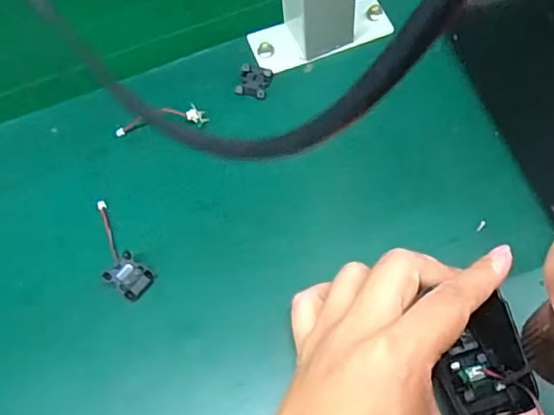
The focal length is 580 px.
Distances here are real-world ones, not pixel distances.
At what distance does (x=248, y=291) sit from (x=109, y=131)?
0.483 feet

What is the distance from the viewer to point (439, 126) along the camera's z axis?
0.377 meters

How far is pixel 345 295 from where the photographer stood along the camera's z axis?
0.296 metres

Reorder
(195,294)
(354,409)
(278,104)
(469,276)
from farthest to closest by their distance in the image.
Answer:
(278,104)
(195,294)
(469,276)
(354,409)

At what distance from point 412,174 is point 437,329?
0.134 meters

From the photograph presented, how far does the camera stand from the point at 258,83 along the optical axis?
398 millimetres

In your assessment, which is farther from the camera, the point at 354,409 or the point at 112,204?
the point at 112,204

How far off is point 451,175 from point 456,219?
30mm

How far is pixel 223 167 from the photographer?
37.3cm

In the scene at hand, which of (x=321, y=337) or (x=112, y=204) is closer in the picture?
(x=321, y=337)

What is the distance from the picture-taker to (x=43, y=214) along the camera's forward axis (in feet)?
1.240

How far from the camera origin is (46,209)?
379 mm

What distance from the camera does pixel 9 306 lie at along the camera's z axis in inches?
13.84

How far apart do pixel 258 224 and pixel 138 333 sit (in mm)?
93

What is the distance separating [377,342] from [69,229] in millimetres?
213

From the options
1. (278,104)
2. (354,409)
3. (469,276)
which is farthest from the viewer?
(278,104)

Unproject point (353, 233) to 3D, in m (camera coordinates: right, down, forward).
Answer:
(0.046, 0.016, 0.351)

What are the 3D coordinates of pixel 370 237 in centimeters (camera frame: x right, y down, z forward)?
(5.7, 1.8, 35.0)

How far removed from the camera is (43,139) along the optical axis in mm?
396

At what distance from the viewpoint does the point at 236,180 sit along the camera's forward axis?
367 millimetres

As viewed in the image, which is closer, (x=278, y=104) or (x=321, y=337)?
(x=321, y=337)

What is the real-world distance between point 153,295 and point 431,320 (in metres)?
0.167

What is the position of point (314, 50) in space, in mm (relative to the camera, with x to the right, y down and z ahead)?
(25, -107, 399)
